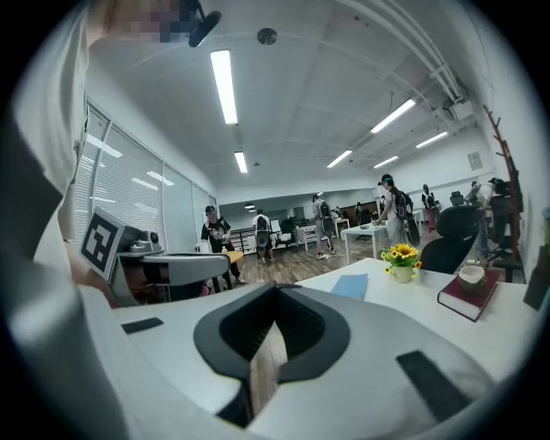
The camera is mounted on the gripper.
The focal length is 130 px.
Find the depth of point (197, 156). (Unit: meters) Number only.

3.15

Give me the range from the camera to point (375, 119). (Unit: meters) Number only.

2.62

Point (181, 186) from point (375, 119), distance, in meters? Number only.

5.20

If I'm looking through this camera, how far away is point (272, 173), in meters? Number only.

5.03

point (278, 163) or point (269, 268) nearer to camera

point (269, 268)

